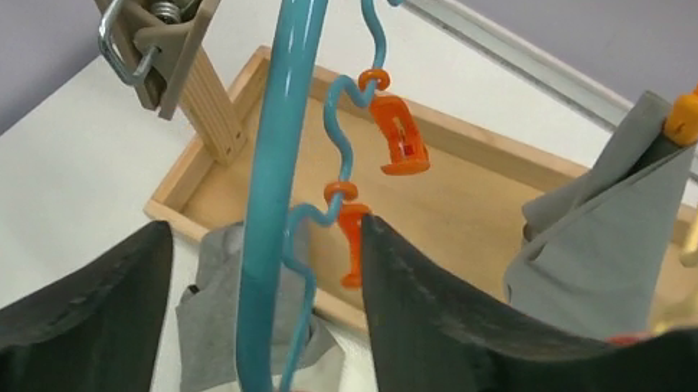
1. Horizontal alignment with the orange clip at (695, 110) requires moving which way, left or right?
right
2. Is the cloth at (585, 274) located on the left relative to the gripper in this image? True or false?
false
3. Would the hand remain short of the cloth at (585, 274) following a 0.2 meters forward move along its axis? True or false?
false
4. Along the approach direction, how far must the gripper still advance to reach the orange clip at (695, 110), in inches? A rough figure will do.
approx. 4 inches
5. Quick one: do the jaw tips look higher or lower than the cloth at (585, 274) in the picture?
higher
